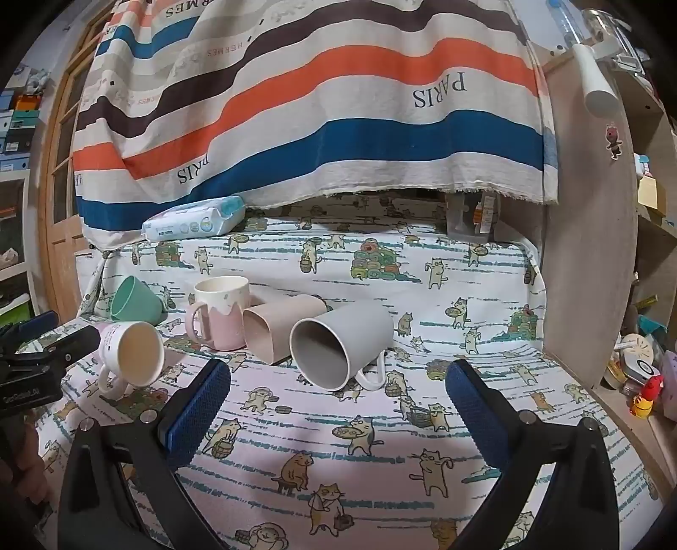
What distance separates the spot at pixel 201,403 from the camera in cm? A rough figure will do.
approximately 8 cm
Camera distance of the spot at pixel 182,227 in cm? A rough figure will do.
approximately 41 cm
The spot at pixel 498,185 is how far from the camera in cm? A rough figure will do.
approximately 28 cm
So which is further, the spot at pixel 332,166 or the spot at pixel 379,217?
the spot at pixel 379,217
Checking: how far is the spot at pixel 182,227 from the spot at pixel 367,336 in cm? A rough figure will do.
approximately 38 cm
Out of the spot at pixel 367,336 and the spot at pixel 241,337, which is closer in?
the spot at pixel 367,336
